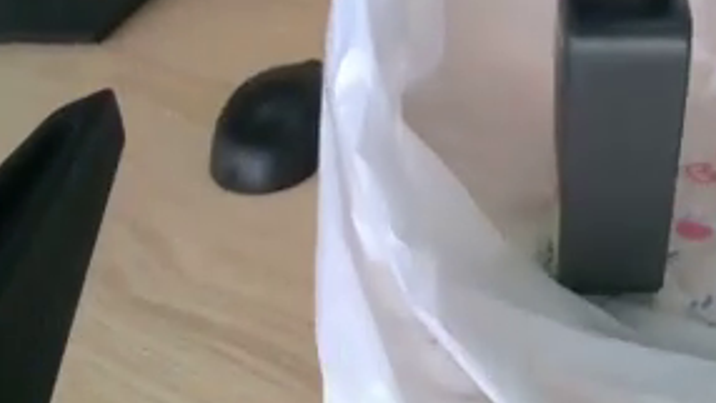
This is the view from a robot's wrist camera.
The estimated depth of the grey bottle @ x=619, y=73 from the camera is 9.1 inches.
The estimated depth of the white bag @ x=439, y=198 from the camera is 9.7 inches.
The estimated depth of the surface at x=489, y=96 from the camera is 14.9 inches.
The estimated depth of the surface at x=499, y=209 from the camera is 12.5 inches.
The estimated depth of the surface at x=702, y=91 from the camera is 14.8 inches.
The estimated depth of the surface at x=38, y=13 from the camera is 21.1 inches.
